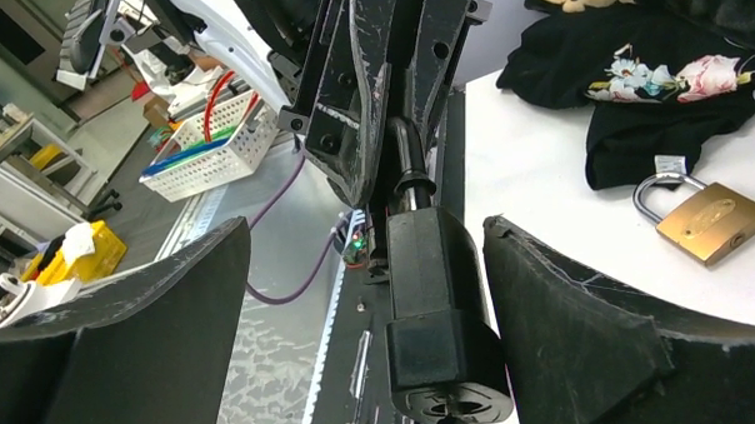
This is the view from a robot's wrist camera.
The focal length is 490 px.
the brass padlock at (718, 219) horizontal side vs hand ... Right.
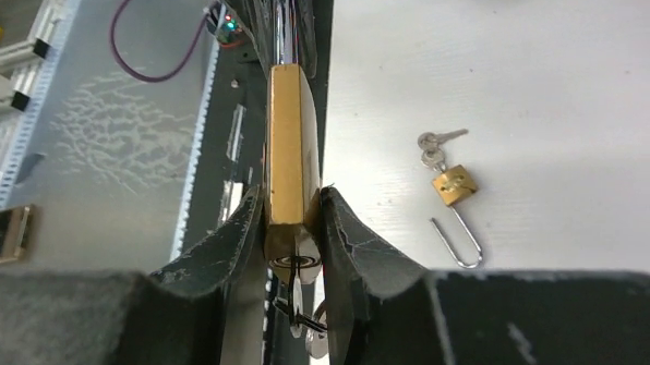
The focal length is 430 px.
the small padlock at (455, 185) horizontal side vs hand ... Right.
